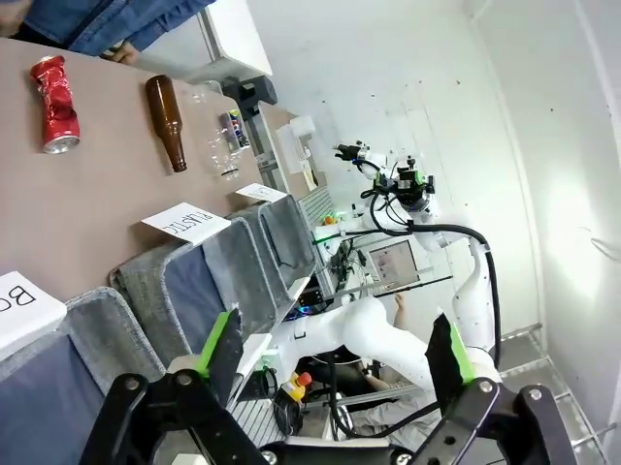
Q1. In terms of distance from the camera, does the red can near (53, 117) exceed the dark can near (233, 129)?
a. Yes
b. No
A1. b

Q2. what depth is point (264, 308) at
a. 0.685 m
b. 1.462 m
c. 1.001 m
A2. a

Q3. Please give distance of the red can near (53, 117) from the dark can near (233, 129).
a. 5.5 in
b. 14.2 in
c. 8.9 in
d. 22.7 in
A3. d

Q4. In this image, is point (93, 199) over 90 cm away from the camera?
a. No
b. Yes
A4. a

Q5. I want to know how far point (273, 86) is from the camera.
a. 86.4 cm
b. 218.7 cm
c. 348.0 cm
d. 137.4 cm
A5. c

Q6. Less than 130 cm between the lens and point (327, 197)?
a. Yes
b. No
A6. b

